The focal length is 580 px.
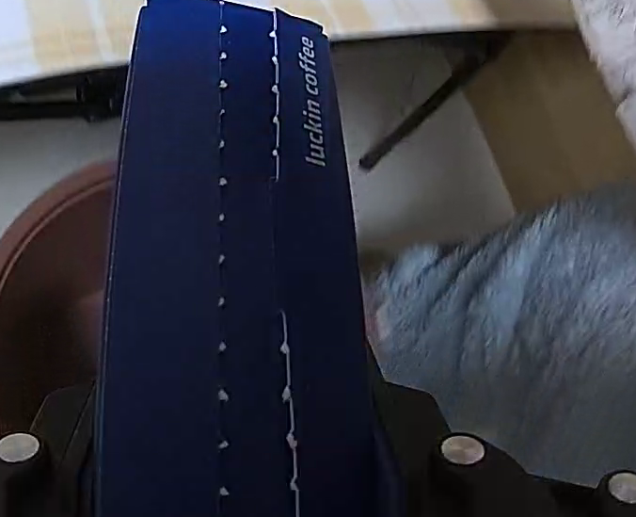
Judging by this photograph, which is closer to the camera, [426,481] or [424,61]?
[426,481]

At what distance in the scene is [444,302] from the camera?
45.3cm

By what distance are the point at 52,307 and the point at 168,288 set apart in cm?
44.8

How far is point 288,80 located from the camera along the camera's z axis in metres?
0.115

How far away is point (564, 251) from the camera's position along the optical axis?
1.233 feet

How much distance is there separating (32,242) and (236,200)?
27.2 centimetres

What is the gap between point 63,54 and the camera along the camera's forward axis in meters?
0.186

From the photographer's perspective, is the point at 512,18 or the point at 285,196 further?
the point at 512,18

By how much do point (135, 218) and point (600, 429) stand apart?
1.050 ft

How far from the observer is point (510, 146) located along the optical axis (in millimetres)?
927

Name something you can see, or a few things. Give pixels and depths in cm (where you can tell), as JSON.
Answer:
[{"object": "flattened dark blue coffee bag", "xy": [232, 281], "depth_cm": 9.2}, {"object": "round brown bin", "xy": [16, 309]}]

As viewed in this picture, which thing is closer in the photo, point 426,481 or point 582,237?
point 426,481

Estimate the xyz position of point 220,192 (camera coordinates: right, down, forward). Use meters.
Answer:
(-0.017, -0.011, 0.098)

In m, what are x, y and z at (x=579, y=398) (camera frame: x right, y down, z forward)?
(0.164, 0.090, 0.329)

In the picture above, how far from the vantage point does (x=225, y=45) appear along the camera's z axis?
0.371 feet

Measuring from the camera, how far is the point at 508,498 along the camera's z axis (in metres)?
0.071

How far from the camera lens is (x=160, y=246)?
9.1cm

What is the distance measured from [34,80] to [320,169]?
0.132 m
